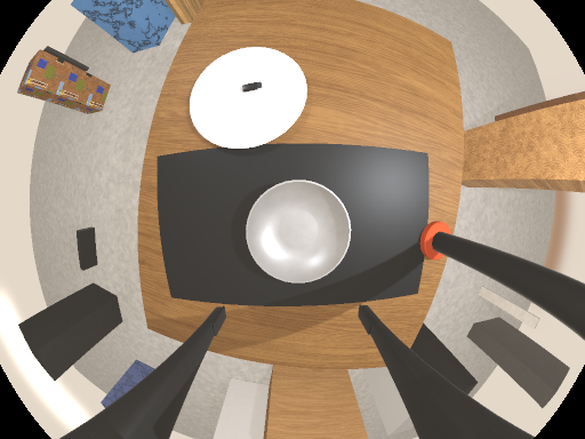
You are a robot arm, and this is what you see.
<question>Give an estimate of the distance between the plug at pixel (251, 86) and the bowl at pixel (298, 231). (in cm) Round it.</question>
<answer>31</answer>
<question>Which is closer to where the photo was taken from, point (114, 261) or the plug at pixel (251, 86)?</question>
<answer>plug at pixel (251, 86)</answer>
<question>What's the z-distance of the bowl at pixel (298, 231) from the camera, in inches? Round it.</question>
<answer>15</answer>
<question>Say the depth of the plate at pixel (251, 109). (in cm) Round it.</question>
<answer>36</answer>
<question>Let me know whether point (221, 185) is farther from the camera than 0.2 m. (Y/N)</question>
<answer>Y</answer>
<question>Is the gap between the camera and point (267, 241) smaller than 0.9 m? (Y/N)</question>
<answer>Y</answer>
